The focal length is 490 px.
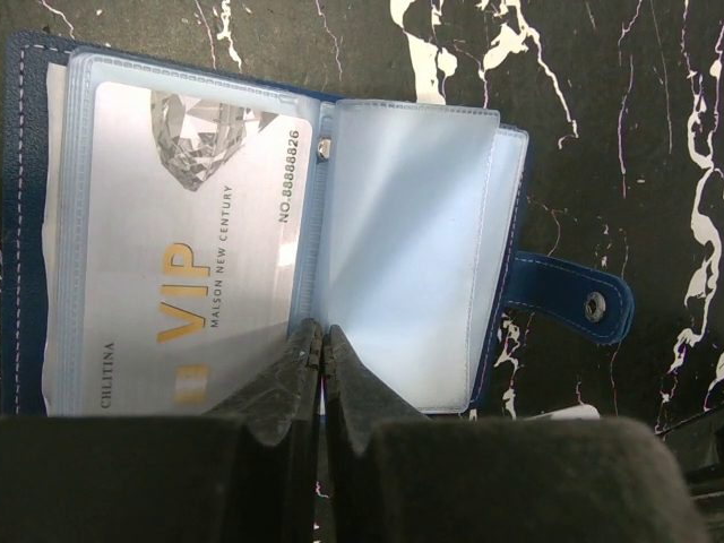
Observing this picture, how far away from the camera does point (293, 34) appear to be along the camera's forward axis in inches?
5.34

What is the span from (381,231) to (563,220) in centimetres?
8.8

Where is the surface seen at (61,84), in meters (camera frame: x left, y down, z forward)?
(0.074, -0.046, 0.115)

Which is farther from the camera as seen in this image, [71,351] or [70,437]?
[71,351]

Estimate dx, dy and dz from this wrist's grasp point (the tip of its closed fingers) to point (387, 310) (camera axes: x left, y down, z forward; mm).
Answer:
(-21, -7, 8)

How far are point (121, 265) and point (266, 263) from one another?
3.9 centimetres

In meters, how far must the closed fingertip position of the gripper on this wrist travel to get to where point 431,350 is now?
0.04

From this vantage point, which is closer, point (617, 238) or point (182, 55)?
point (182, 55)

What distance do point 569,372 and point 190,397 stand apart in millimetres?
163

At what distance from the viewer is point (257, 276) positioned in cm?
14.1

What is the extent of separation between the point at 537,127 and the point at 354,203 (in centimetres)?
8.1

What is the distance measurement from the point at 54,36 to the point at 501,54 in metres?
0.13

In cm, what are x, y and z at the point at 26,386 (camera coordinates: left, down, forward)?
(9.1, 3.1, 12.5)

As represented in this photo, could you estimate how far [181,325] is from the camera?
0.441 feet

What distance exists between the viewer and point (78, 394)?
128 mm

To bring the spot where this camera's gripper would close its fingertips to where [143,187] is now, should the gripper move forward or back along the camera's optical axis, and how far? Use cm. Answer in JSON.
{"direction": "back", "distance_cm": 2.4}

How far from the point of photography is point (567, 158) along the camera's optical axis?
19.1 centimetres

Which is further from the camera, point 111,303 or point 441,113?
point 441,113

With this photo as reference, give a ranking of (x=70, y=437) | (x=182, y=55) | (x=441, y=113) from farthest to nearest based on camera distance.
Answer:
1. (x=441, y=113)
2. (x=182, y=55)
3. (x=70, y=437)

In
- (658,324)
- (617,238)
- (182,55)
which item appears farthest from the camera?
(658,324)

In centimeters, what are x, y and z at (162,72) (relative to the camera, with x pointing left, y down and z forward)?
(5.2, -5.1, 12.3)

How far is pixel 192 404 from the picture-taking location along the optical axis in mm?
140

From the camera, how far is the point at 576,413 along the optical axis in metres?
0.23

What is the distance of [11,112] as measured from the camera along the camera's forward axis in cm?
11.1

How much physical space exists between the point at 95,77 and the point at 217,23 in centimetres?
3.4

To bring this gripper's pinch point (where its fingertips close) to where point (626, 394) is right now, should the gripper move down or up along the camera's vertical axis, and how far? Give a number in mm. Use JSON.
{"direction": "down", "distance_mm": 40}

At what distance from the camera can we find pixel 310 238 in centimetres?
14.6
